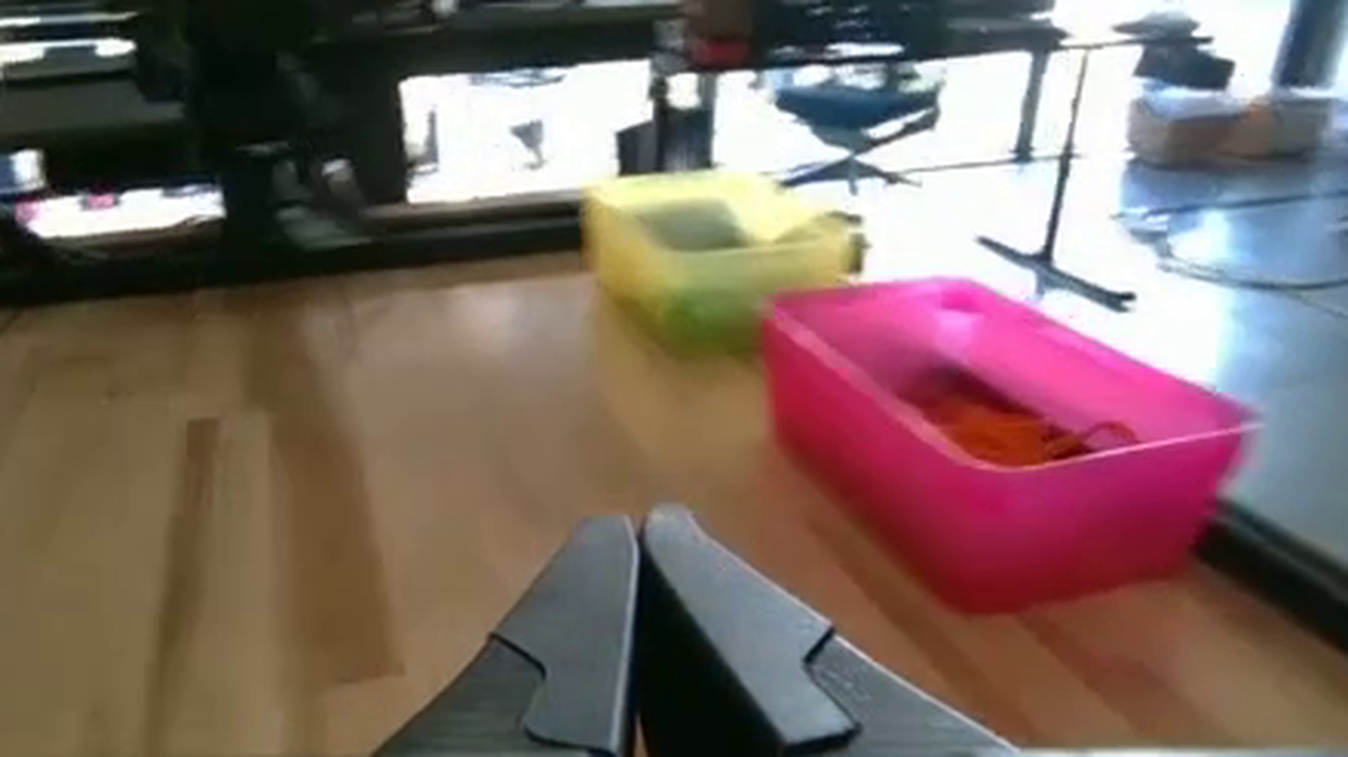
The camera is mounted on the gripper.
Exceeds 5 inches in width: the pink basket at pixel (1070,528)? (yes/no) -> Yes.
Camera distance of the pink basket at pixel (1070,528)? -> Around 14.0 inches.
